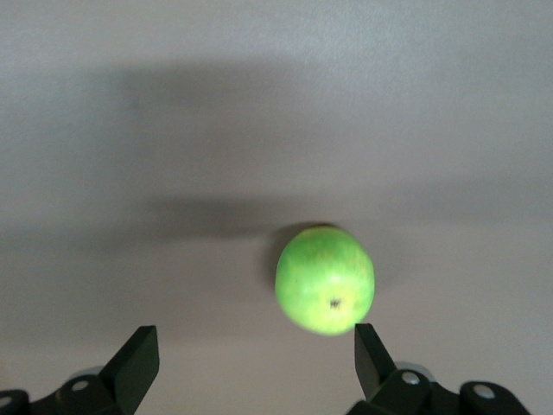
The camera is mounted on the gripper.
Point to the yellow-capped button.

I don't see any yellow-capped button in this image.

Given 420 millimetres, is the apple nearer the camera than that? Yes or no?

yes

